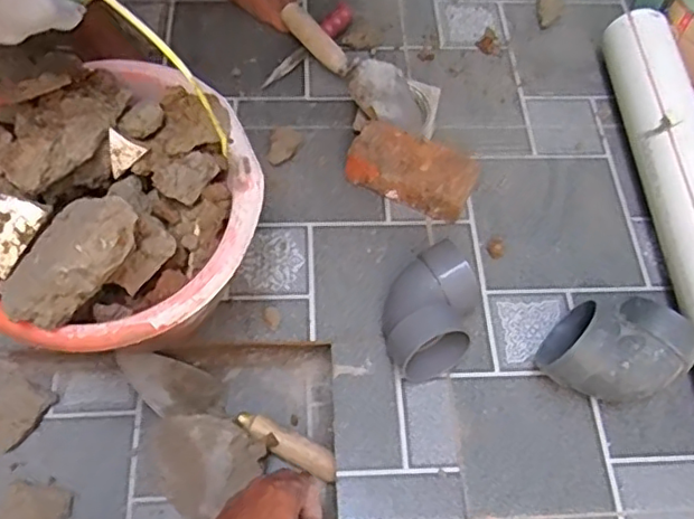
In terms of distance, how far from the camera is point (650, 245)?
808mm

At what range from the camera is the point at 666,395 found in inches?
27.94

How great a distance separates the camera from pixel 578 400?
0.704 metres

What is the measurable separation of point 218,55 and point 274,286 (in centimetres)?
37.7

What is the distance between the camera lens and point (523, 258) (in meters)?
0.789

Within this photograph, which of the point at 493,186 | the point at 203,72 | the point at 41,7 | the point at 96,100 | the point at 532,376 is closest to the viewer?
the point at 41,7

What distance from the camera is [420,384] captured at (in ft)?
2.327

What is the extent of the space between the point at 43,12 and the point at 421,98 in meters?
0.547

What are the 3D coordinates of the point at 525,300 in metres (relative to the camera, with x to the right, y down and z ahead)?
(0.208, 0.048, 0.763)

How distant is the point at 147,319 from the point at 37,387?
1.047 feet

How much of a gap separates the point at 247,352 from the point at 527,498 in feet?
1.179

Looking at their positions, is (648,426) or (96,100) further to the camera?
(648,426)

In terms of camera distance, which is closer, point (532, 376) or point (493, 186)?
point (532, 376)

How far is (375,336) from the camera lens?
73.1 centimetres

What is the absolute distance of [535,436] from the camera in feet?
2.251

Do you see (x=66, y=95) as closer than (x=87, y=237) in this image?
No

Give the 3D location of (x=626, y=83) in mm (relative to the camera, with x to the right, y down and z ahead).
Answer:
(370, -234, 868)

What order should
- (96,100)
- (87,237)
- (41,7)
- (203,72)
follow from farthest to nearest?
(203,72)
(96,100)
(87,237)
(41,7)

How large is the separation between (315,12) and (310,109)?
19.7cm

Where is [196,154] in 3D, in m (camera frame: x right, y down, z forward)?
(-0.135, -0.094, 0.586)

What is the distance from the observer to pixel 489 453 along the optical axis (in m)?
0.676

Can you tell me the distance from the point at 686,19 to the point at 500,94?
0.264 meters

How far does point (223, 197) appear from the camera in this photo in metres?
0.599
